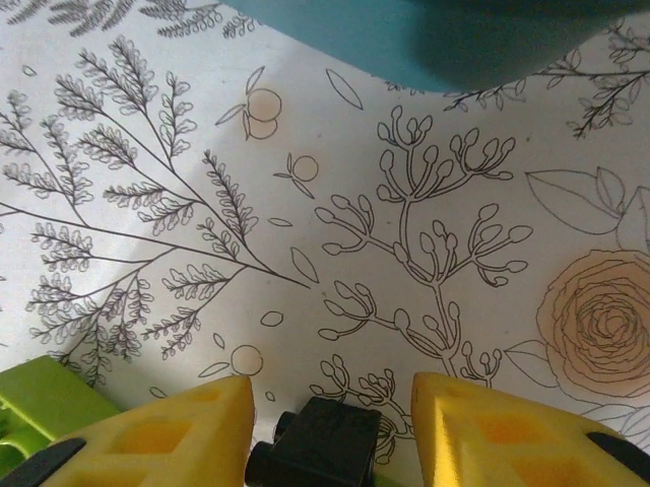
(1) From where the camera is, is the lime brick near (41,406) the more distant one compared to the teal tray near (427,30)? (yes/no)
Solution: Yes.
